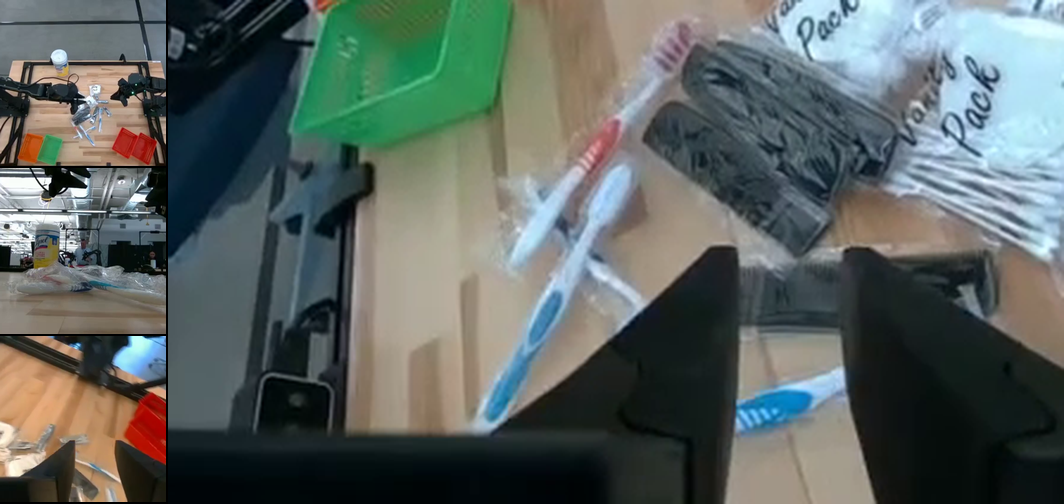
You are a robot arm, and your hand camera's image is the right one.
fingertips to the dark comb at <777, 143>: 255 millimeters
